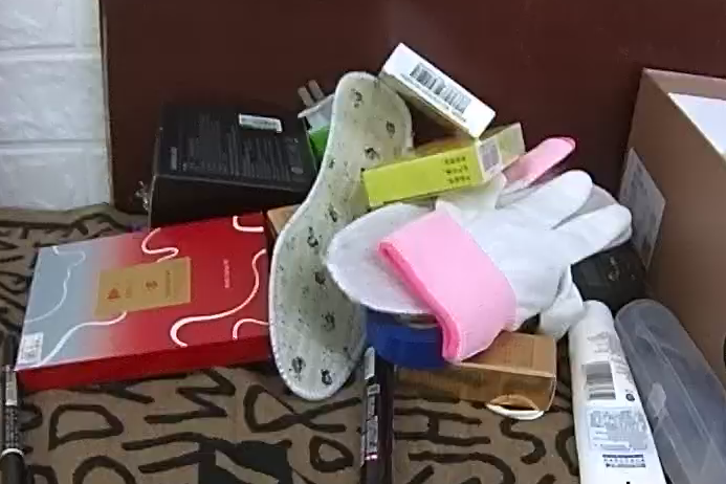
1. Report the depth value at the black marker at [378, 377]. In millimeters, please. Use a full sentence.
From the lens, the black marker at [378, 377] is about 384 mm away.
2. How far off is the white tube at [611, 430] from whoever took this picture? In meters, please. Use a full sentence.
The estimated depth of the white tube at [611, 430] from the camera is 0.364 m.
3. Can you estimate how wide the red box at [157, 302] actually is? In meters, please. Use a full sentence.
From the image, the width of the red box at [157, 302] is estimated at 0.132 m.
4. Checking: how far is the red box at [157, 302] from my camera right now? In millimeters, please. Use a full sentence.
Along the camera's viewing axis, the red box at [157, 302] is 407 mm out.
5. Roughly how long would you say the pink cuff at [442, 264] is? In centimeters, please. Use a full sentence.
The object referred to as the pink cuff at [442, 264] is roughly 7.1 cm long.
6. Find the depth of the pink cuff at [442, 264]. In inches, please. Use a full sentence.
Along the camera's viewing axis, the pink cuff at [442, 264] is 14.8 in out.
